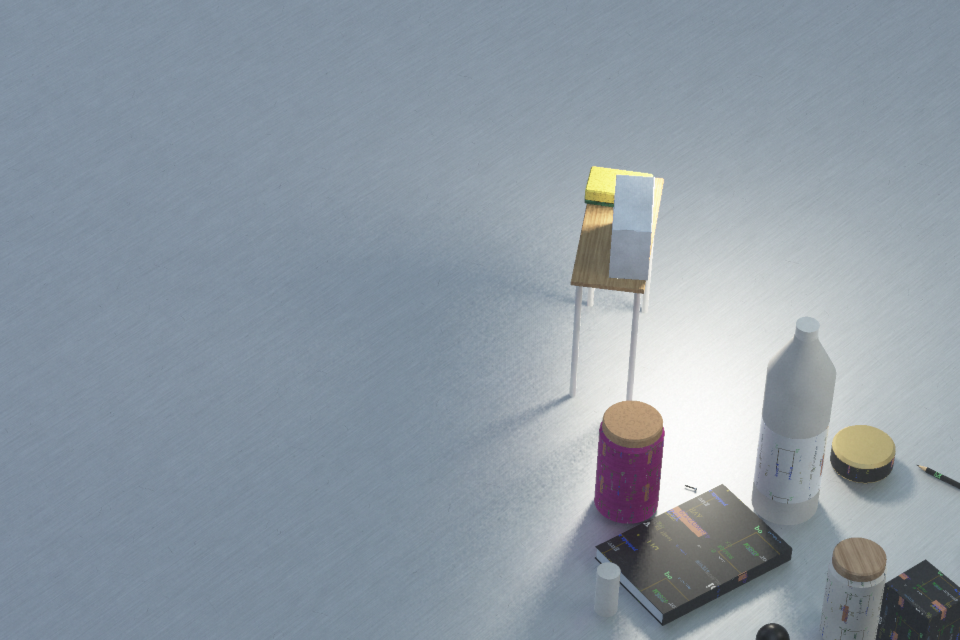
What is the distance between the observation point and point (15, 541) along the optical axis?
3766 millimetres

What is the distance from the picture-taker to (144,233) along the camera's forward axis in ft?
13.928

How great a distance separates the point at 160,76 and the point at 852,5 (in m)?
1.126

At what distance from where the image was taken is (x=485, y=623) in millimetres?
3679

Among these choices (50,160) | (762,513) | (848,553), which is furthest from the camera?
(50,160)

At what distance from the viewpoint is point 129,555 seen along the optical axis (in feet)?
12.311

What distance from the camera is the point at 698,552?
3.753 m

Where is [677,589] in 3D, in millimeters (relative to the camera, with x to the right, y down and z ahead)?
(251, 342, 3703)

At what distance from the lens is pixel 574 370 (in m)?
3.971

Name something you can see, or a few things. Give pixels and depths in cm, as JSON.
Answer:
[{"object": "jar", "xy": [853, 590], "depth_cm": 358.0}, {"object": "can", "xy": [862, 454], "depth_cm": 388.0}]

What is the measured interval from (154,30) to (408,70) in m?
0.415

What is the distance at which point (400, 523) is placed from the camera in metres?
3.809

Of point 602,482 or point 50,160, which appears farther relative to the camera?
point 50,160

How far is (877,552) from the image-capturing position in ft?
11.793

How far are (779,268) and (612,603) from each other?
0.744 metres

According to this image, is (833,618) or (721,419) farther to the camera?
(721,419)

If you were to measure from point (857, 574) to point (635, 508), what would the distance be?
35.1 cm

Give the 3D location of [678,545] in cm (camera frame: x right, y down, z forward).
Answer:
(25.6, 29.1, 376.2)
